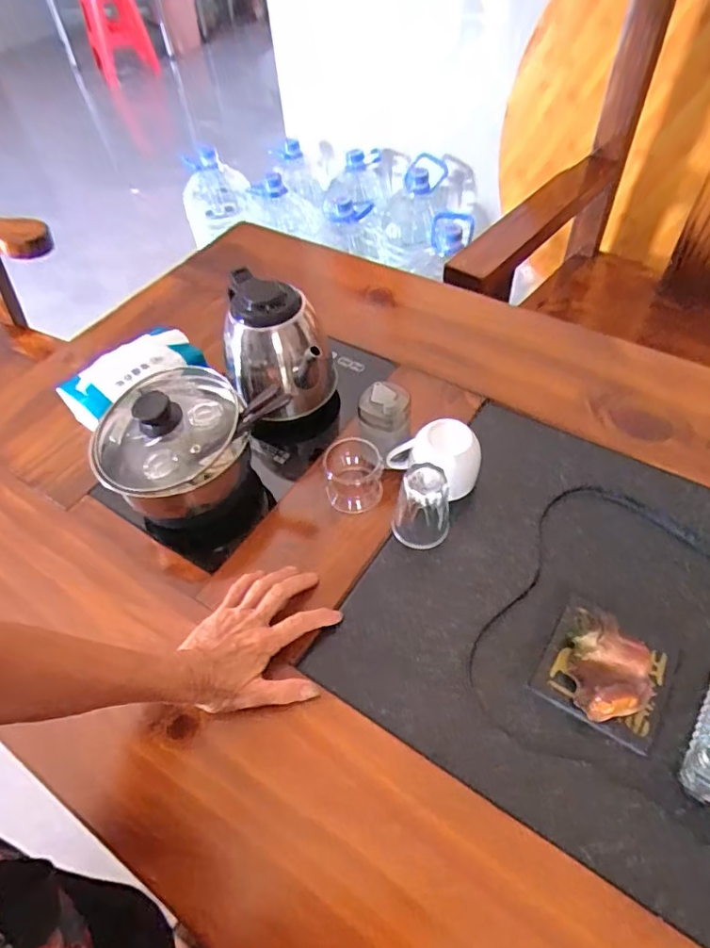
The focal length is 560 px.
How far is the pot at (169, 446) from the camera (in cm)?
60.8
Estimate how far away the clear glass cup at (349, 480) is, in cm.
62.0
